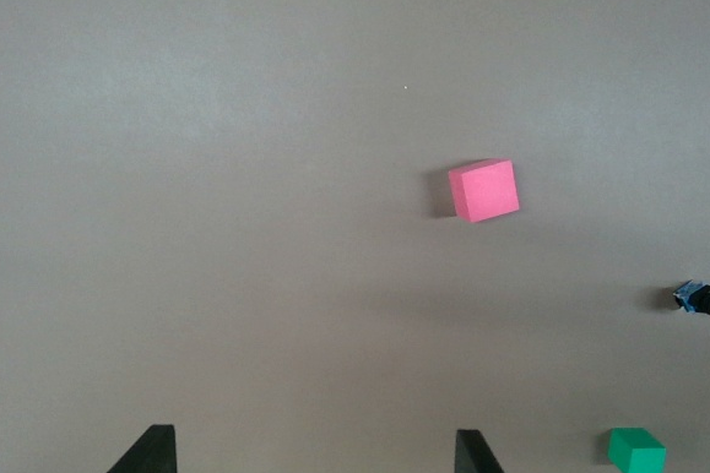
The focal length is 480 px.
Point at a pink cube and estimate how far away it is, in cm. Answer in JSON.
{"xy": [482, 185], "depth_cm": 54.4}
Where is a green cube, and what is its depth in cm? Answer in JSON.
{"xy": [638, 454], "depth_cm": 66.3}
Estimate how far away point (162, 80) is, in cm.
55.7
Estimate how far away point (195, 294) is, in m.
0.627
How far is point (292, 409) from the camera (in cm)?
67.6
